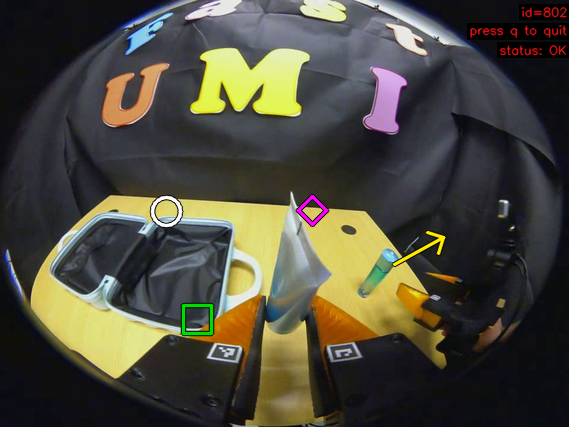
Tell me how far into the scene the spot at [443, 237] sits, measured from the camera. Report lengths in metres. Somewhere near 0.604 meters.
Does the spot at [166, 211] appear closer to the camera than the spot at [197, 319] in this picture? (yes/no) No
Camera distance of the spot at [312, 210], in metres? Around 0.658 meters.
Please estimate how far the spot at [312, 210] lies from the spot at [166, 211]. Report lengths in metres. It comes to 0.513 meters.
